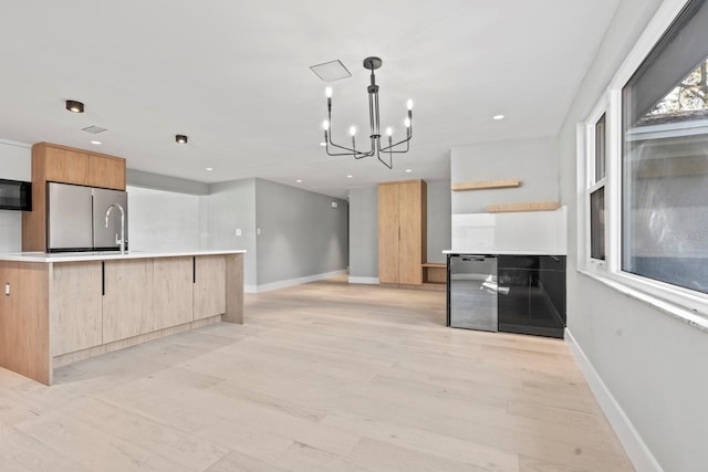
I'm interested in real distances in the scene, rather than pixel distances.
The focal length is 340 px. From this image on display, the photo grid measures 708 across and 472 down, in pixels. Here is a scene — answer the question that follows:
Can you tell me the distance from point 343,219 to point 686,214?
932 cm

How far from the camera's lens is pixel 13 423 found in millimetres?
1894

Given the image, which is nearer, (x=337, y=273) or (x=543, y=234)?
(x=543, y=234)

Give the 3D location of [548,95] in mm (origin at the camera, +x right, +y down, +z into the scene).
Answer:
(1760, -1274, 3092)

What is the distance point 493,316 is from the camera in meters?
3.85

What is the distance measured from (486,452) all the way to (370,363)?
1304 mm

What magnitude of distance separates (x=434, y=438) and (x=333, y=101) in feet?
9.13

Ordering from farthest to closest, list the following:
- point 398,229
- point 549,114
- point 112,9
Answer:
point 398,229 → point 549,114 → point 112,9

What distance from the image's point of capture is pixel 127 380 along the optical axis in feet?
8.13

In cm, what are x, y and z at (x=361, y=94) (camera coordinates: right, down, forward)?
(6, -127, 305)

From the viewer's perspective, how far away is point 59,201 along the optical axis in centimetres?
454

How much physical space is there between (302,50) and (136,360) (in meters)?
2.83

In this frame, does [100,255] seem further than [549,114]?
No

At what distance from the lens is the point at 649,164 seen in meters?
1.66

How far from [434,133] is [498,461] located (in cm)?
348

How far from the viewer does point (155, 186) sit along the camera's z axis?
6.41 meters

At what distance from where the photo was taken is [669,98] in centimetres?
145

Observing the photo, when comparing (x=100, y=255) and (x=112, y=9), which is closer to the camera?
(x=112, y=9)

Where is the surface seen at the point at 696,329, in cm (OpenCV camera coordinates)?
(111, 31, 111)

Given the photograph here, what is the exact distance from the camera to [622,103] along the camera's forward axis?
2055 millimetres

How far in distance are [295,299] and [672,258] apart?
5.28m

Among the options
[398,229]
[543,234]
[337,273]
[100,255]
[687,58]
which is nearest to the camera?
[687,58]

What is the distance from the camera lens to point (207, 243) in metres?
7.50
